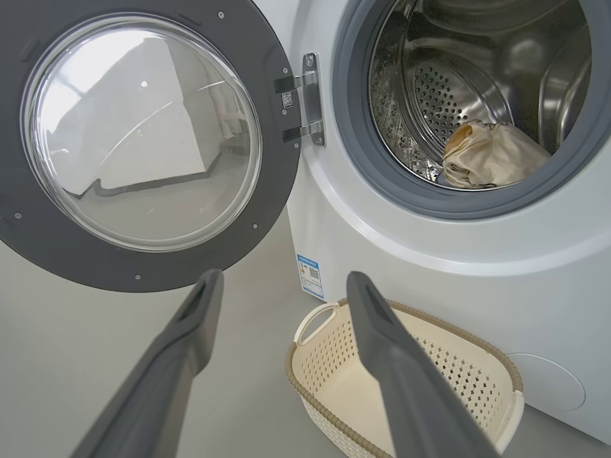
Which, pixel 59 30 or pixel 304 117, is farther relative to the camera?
pixel 304 117

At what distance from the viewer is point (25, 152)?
0.319 m

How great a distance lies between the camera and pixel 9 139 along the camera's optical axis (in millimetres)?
308

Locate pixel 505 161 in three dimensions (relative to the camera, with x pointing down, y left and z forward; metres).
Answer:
(-0.094, -0.278, 0.460)

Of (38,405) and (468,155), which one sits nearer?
(468,155)

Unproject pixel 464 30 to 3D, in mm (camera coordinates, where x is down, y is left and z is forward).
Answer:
(-353, -281, 571)

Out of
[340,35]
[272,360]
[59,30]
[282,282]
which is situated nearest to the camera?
[59,30]

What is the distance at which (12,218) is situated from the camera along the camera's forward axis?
33.5cm

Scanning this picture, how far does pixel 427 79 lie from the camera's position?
25.44 inches

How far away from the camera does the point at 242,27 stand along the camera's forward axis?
0.379 meters

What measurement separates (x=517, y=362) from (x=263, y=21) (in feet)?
1.848

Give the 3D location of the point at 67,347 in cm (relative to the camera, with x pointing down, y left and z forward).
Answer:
(28.4, 56.5, 68.2)

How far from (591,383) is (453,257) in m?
0.207

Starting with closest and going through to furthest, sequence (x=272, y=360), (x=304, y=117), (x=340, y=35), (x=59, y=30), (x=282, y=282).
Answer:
(x=59, y=30)
(x=340, y=35)
(x=304, y=117)
(x=272, y=360)
(x=282, y=282)

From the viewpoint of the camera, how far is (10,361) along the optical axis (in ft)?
2.141

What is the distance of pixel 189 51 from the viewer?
0.337 meters

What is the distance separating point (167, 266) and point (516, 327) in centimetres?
48.4

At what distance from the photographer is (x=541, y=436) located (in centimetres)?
43.9

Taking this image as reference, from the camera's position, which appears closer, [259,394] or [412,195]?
[412,195]

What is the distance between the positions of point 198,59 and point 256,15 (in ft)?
0.340

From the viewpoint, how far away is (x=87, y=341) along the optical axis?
69.4cm

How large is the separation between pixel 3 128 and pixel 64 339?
61.7 cm

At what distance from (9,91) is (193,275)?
12.71 inches
